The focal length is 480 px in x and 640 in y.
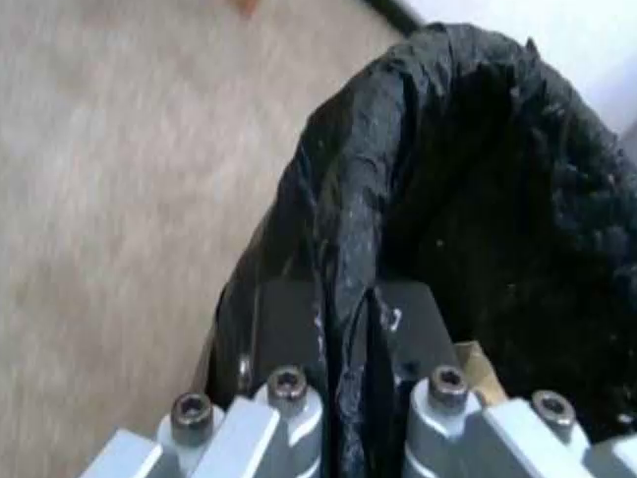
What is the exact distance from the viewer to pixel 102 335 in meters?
0.396

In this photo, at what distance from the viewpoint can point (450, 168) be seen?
0.219 meters

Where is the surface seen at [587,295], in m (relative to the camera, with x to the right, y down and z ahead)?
(0.133, 0.021, 0.243)

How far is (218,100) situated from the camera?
0.628 m

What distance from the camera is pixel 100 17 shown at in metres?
0.573

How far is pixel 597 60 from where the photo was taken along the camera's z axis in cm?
106.4

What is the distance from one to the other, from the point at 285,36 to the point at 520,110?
25.33 inches

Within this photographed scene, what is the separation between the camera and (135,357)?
40.3cm

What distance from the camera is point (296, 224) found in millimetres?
136

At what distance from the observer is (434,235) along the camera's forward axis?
0.243m

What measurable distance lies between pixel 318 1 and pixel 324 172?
33.59 inches

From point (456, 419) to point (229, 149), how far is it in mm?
538

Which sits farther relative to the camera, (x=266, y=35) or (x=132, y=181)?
(x=266, y=35)

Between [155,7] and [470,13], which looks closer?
[155,7]

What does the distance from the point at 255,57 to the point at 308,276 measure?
0.642 meters

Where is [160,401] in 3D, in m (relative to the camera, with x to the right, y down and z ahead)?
(-0.134, 0.104, 0.398)

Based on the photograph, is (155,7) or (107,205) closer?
(107,205)
